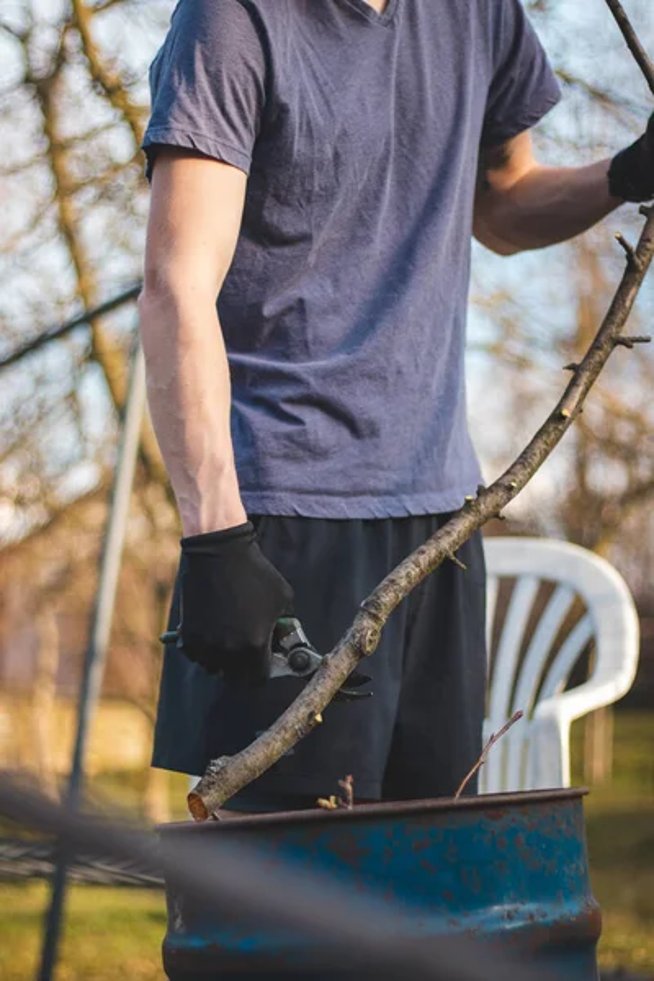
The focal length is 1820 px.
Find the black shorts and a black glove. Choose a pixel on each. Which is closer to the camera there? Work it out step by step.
Black shorts: pixel (401, 672), depth ≈ 245.9 cm
Black glove: pixel (229, 604), depth ≈ 207.9 cm
Compare the depths: 207.9 < 245.9
Closer to the camera: black glove
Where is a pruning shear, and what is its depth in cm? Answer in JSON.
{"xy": [295, 658], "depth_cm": 211.7}
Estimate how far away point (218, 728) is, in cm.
232.7
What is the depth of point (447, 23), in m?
2.599
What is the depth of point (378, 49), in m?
2.483
